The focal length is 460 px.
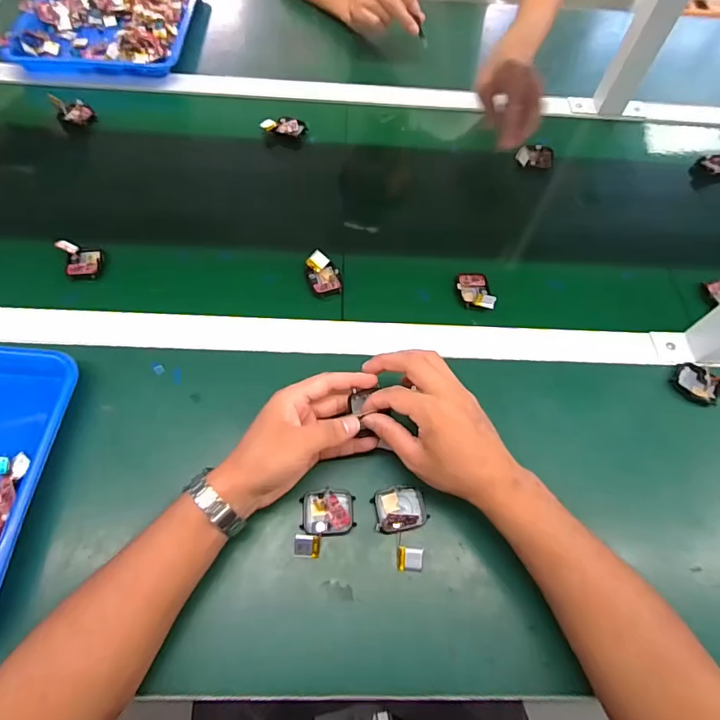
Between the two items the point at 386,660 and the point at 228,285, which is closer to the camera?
the point at 386,660

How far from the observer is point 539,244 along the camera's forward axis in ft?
2.915

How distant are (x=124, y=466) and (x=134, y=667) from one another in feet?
0.524

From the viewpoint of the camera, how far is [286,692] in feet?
1.140

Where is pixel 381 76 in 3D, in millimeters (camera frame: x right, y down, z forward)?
(39, -508, 820)

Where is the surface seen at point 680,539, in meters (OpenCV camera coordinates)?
(0.291, 0.163, 0.416)

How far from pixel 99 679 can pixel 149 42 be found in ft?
2.557

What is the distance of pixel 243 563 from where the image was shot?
382 millimetres

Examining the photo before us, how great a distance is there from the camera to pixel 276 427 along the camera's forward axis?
14.52 inches

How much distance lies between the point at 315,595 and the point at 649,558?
0.999 ft

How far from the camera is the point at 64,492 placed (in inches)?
15.24

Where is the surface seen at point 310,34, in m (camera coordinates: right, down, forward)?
(-0.085, -0.565, 0.794)

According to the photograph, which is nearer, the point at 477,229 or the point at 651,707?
the point at 651,707

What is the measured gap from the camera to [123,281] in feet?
1.687

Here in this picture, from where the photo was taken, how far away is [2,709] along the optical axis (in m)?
0.275

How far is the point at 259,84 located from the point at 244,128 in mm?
134

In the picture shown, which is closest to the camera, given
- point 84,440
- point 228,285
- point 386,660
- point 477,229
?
point 386,660

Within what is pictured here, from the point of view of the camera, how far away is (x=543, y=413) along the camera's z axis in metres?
0.488

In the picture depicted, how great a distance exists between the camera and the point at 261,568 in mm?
383

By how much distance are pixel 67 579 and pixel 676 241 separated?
34.20 inches

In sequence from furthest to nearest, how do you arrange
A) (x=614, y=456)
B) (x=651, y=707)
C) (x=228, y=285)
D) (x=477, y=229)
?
(x=477, y=229)
(x=228, y=285)
(x=614, y=456)
(x=651, y=707)

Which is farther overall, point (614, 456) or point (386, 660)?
point (614, 456)

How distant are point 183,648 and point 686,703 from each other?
0.346 m
